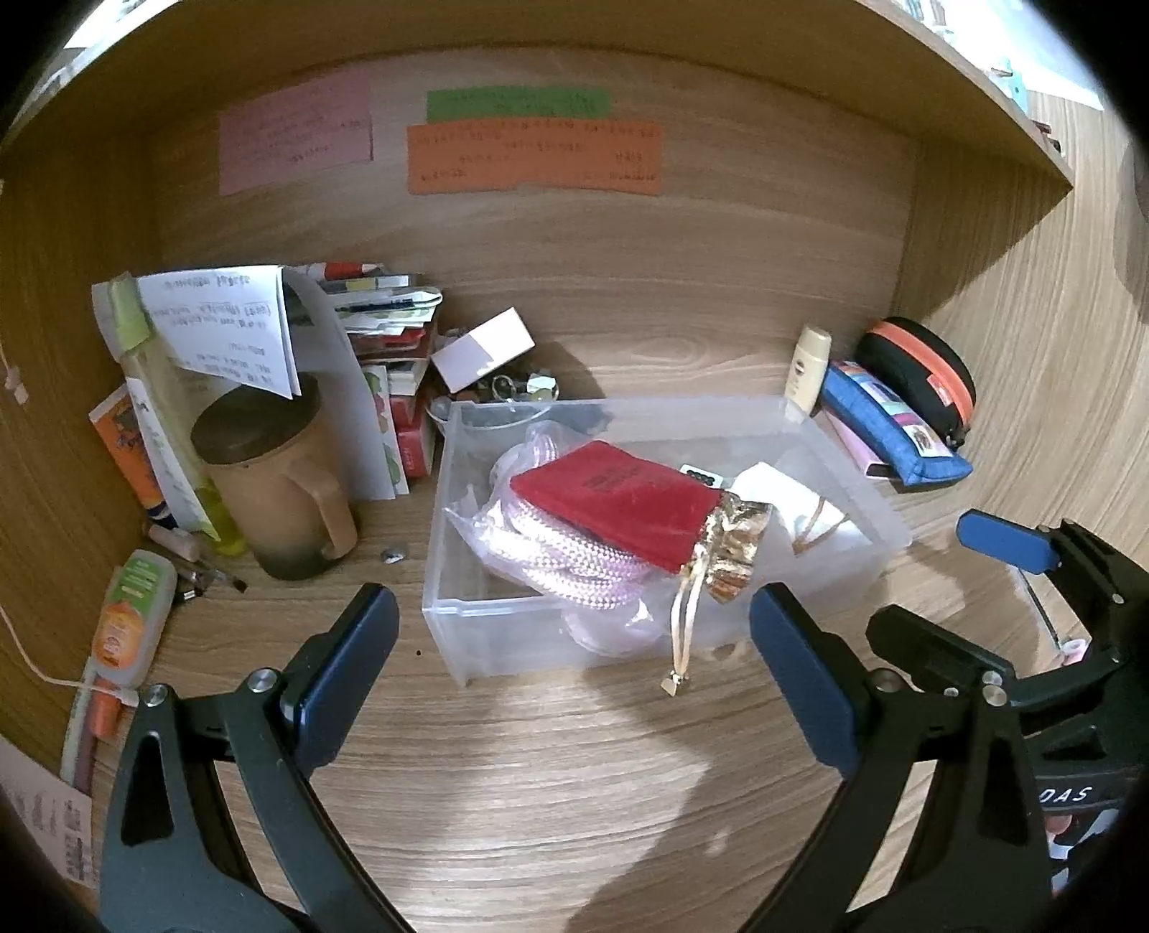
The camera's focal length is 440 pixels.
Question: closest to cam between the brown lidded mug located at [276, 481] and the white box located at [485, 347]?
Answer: The brown lidded mug.

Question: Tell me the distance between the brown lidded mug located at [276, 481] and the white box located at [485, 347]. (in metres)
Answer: 0.172m.

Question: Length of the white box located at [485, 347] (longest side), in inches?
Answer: 2.8in.

